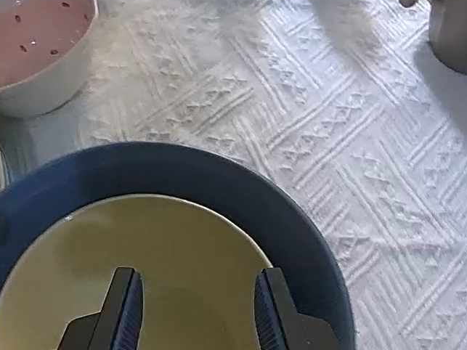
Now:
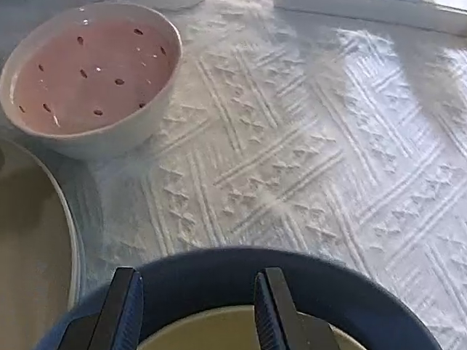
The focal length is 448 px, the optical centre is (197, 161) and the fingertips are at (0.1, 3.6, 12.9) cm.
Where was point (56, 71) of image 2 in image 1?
out of view
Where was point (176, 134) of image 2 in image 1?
[102, 89]
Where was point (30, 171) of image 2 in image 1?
out of view
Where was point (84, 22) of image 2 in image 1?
[18, 1]
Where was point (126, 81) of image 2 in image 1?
[59, 50]
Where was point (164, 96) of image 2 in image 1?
[80, 49]
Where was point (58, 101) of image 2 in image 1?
[0, 72]
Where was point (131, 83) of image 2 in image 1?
[63, 51]
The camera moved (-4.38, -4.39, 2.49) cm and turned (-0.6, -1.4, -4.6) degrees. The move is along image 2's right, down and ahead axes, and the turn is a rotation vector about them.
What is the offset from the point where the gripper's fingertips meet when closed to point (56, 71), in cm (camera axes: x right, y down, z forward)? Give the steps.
Match in image 1: out of view, so can't triangulate
Estimated depth: about 31.0 cm
Right of the camera: about -10.3 cm
Down from the camera: about -6.6 cm
Offset = (right, down, depth) - fingertips = (-10.3, -6.6, 31.0) - (0.1, 3.6, 12.9) = (-10.4, -10.2, 18.1) cm
Would closing now pinch that exact spot? no
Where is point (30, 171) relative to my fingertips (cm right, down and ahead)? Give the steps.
Match in image 1: out of view, so can't triangulate
Estimated depth: about 24.7 cm
Right of the camera: about -9.7 cm
Down from the camera: about 0.5 cm
Offset = (right, down, depth) - fingertips = (-9.7, 0.5, 24.7) - (0.1, 3.6, 12.9) = (-9.8, -3.1, 11.8) cm
Would closing now pinch that exact spot? no
